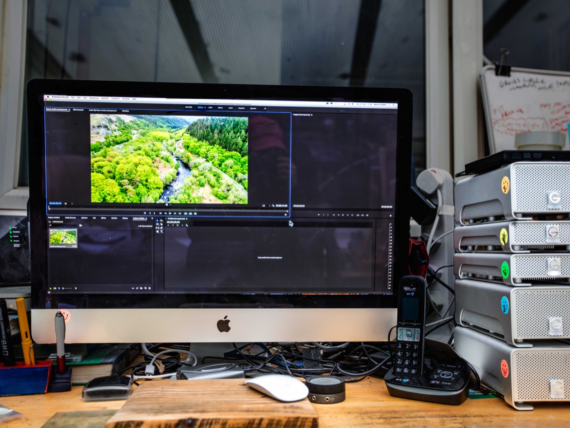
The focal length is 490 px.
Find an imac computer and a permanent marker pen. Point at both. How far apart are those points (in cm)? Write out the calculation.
Imac computer: pixel (216, 212), depth ≈ 85.3 cm
Permanent marker pen: pixel (5, 332), depth ≈ 80.3 cm
Difference across the image ≈ 38.8 cm
Depth difference = 85.3 − 80.3 = 5.0 cm
Straight-line distance = √(difference across the image² + depth difference²) = √(38.8² + 5.0²) = 39.1 cm
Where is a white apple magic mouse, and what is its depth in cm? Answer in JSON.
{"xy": [279, 387], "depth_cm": 73.2}
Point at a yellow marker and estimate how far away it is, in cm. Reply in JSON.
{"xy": [25, 333], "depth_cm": 82.2}
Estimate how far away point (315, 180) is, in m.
0.867
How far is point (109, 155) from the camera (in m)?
0.850
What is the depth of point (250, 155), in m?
0.861
